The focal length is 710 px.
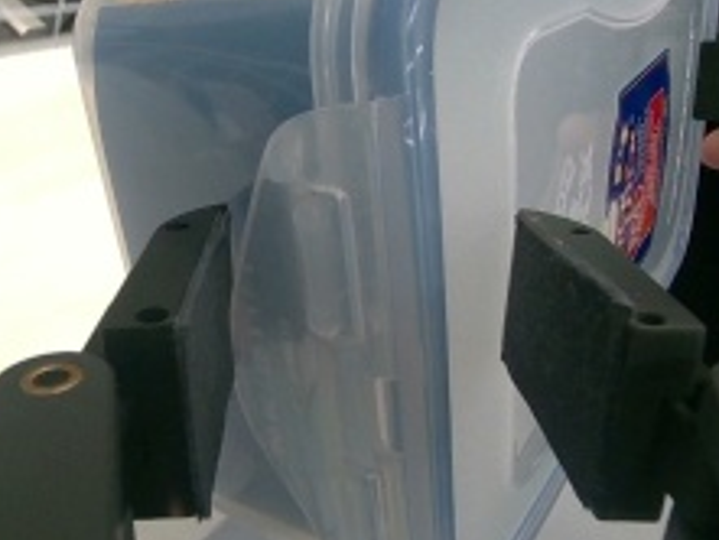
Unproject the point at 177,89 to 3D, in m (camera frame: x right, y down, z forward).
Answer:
(-0.035, -0.034, 0.134)

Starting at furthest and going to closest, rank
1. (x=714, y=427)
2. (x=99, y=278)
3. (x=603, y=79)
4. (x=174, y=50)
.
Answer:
(x=99, y=278), (x=603, y=79), (x=174, y=50), (x=714, y=427)

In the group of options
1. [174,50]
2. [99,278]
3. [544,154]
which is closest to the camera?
[174,50]

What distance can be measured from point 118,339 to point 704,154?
10.55 inches

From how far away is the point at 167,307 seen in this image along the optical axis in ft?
0.27

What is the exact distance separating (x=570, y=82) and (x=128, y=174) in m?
0.11

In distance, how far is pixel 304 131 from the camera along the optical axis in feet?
0.35

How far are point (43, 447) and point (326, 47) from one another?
0.07 metres

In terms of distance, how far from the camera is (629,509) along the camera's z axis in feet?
0.29

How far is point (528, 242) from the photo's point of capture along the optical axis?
0.11 meters

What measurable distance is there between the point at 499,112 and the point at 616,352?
0.07 meters

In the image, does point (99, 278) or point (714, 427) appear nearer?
point (714, 427)

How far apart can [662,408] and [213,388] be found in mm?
56

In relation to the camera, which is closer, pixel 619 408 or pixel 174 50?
pixel 619 408

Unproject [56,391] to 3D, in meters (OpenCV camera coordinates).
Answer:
(-0.031, 0.013, 0.071)

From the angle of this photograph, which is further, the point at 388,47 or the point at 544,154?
the point at 544,154

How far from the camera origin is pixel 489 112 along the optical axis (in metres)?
0.13

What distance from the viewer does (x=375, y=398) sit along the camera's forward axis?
0.392ft

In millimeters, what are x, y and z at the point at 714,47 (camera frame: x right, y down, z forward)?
(102, -64, 210)

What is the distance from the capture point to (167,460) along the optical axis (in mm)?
82

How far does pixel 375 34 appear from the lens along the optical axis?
0.320 feet

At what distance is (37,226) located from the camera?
1.475 feet

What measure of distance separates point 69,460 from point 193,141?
87mm
